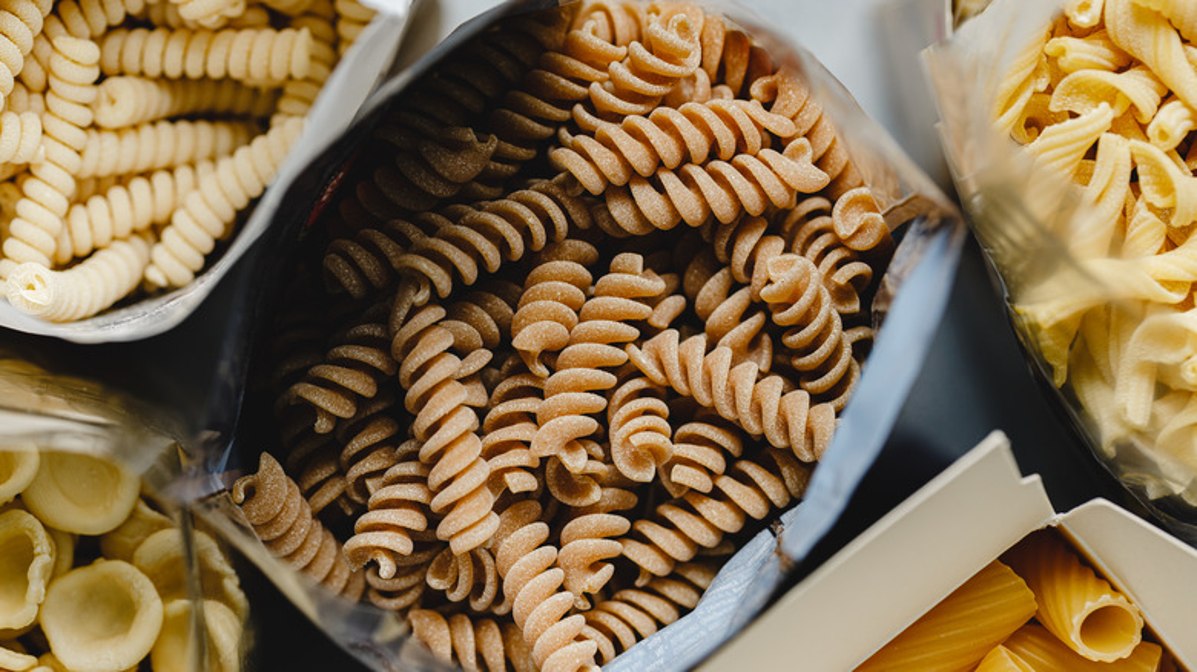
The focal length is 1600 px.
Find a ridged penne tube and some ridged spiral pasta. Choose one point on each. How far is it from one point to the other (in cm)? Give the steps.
Ridged penne tube: pixel (1076, 600), depth ≈ 24.4 cm
Ridged spiral pasta: pixel (447, 430), depth ≈ 23.1 cm
Difference in the image plane ≈ 9.9 cm
Depth difference = 24.4 - 23.1 = 1.3 cm
Distance = √(difference in the image plane² + depth difference²) = √(9.9² + 1.3²) = 10.0 cm
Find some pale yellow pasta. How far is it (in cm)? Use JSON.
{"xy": [207, 54], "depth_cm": 25.0}
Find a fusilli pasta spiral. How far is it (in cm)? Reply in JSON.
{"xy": [712, 191], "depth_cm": 23.3}
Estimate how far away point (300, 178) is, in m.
0.216
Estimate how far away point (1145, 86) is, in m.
0.241
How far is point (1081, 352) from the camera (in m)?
0.243
